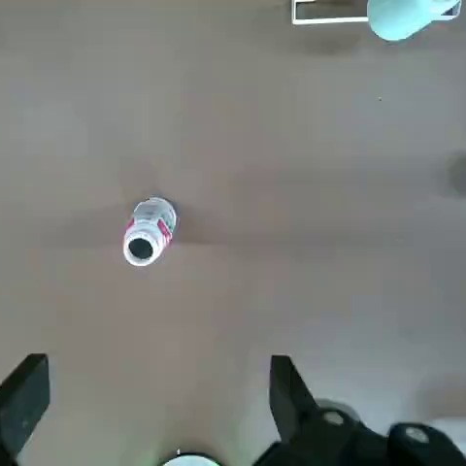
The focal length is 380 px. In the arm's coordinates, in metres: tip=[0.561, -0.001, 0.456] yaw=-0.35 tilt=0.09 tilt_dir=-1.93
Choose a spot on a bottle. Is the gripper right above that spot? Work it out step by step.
Bottle: at (147, 231)
Where the gripper would land: (182, 207)
Gap right in the image ≈ -0.037 m
Gap up in the image ≈ -0.003 m
Image right, in the arm's axes = (cos(yaw), sin(yaw)) = (cos(-0.35), sin(-0.35)) = (0.939, -0.343)
Image up, in the arm's axes = (-sin(yaw), cos(yaw)) = (0.343, 0.939)
Move = gap right * image right + gap up * image up = -0.037 * (0.939, -0.343) + (-0.003) * (0.343, 0.939) = (-0.036, 0.010) m
New position = tip + move = (0.561, -0.001) + (-0.036, 0.010) = (0.525, 0.009) m
Distance to move = sqrt((-0.036)^2 + 0.010^2) = 0.037 m
Lined up (within 0.02 m)? 0.037 >= 0.02, so no
